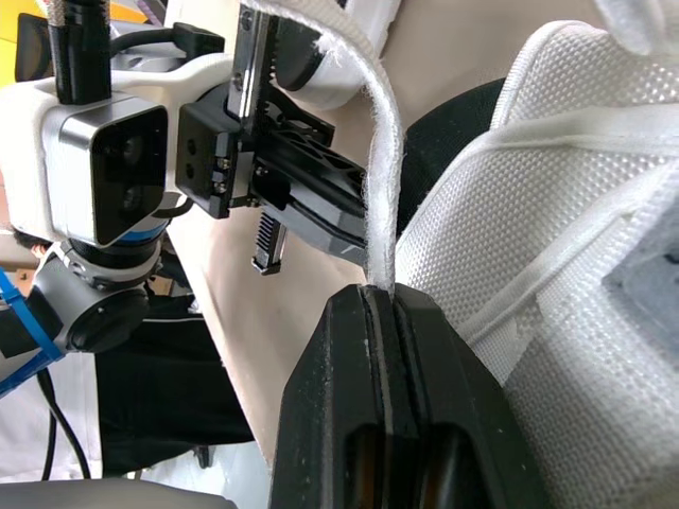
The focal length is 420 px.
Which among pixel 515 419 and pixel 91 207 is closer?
pixel 515 419

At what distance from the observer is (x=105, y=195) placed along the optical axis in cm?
12.1

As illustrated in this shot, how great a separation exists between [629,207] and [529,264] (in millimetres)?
22

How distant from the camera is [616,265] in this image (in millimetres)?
70

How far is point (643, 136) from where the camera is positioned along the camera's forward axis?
76 mm

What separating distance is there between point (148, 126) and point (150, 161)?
1.3 centimetres

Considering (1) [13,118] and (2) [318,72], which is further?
(2) [318,72]

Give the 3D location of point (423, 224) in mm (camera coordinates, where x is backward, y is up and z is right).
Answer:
(-114, 9, 23)

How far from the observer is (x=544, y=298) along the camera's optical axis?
0.268 feet

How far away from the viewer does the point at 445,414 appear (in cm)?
5.7

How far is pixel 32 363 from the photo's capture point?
281 millimetres

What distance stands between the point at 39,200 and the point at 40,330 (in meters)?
0.210

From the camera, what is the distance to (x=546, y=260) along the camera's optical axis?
0.084 m

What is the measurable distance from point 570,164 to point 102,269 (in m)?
0.269

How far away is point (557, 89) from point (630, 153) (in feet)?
0.080

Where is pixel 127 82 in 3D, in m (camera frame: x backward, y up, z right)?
(-0.138, 0.059, -0.073)

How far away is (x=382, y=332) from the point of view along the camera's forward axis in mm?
69

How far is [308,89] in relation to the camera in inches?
7.27

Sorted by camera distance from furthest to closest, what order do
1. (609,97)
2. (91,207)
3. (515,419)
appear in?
(91,207)
(609,97)
(515,419)

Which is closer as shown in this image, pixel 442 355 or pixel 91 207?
pixel 442 355

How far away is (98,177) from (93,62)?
0.033m

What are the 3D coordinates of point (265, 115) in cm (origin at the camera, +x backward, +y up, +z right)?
(-15.6, 5.3, -2.9)

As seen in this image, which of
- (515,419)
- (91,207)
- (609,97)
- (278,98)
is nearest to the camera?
(515,419)
